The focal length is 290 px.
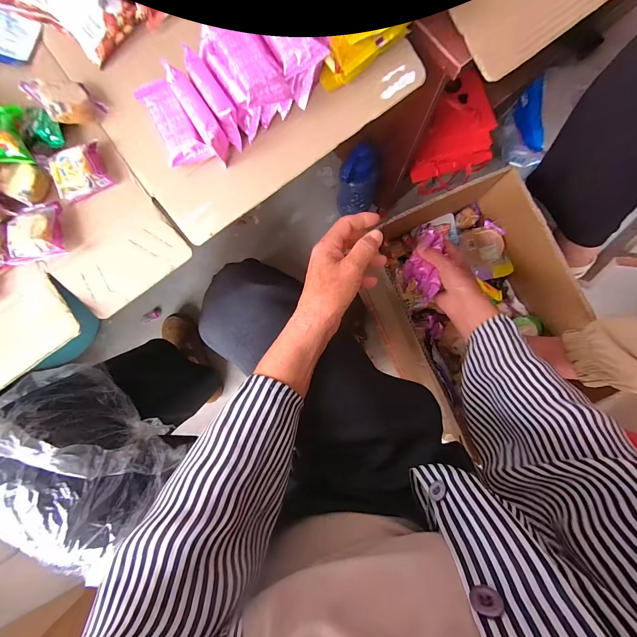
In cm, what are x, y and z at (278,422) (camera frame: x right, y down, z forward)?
(-3.5, 9.0, 25.0)

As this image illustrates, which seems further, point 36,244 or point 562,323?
point 562,323

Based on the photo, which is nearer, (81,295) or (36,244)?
(36,244)

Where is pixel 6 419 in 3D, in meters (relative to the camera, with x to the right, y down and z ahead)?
(-0.321, 0.104, 0.299)

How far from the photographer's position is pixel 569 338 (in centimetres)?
38.7

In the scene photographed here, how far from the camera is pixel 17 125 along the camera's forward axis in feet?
0.99

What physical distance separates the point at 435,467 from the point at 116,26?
0.56 metres

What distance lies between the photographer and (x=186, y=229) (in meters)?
0.32

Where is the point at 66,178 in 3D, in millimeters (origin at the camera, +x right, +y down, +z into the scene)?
(-263, -145, 302)

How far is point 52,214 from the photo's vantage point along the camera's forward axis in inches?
12.19

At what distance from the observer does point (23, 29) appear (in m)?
0.33

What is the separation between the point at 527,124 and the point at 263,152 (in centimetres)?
68.4

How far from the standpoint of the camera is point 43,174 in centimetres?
31.2

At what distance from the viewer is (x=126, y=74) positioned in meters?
0.33

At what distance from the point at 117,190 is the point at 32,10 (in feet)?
0.62

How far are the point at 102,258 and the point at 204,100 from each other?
7.86 inches

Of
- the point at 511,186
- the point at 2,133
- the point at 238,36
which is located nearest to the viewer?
the point at 238,36

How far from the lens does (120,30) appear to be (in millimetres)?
313

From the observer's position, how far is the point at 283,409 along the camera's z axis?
0.830ft

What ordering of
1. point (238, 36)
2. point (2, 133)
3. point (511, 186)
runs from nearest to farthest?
1. point (238, 36)
2. point (2, 133)
3. point (511, 186)

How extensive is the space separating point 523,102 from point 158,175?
0.82 meters

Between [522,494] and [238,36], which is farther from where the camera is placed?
[522,494]

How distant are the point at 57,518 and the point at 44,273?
0.828 feet
